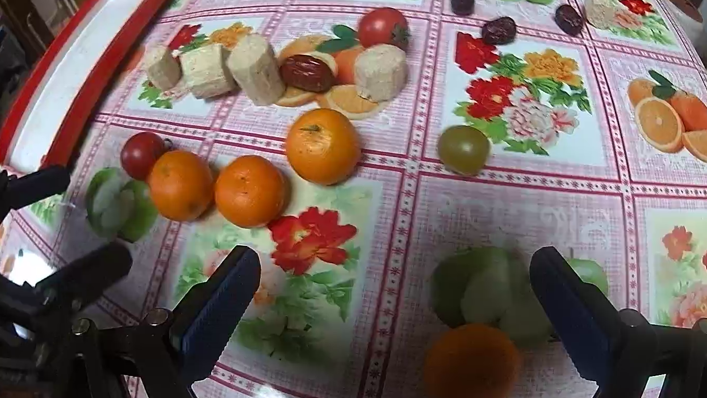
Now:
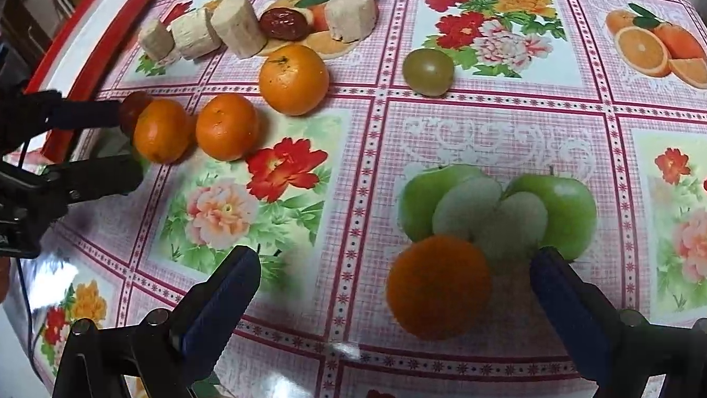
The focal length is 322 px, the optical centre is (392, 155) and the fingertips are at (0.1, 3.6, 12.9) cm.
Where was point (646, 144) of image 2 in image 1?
[656, 224]
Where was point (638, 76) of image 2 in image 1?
[654, 153]
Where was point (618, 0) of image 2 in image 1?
[639, 67]
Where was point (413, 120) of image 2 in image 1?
[444, 198]
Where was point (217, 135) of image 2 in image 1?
[242, 205]
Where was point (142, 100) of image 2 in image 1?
[152, 143]
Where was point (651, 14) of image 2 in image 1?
[668, 82]
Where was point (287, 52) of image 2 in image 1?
[319, 120]
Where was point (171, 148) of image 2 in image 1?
[190, 210]
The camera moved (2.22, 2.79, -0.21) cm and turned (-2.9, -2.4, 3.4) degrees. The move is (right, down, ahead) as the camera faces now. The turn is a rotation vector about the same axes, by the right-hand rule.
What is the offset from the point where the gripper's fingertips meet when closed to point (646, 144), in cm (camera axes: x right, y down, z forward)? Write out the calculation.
Match in image 1: (656, 224)
Lens distortion: too large to triangulate
Depth by eye ≈ 12.7 cm
Right of the camera ≈ 13.0 cm
Down from the camera ≈ -0.5 cm
From the fingertips = (right, down, depth) − fingertips = (13.0, -0.5, 12.7) − (0.1, 3.6, 12.9) = (12.9, -4.1, -0.2) cm
Between the fingers? no
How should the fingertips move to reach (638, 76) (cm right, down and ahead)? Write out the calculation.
Match in image 1: (654, 153)
Lens distortion: too large to triangulate
Depth by eye ≈ 14.5 cm
Right of the camera ≈ 14.5 cm
Down from the camera ≈ -4.6 cm
From the fingertips = (right, down, depth) − fingertips = (14.5, -4.6, 14.5) − (0.1, 3.6, 12.9) = (14.4, -8.2, 1.6) cm
Between the fingers? no
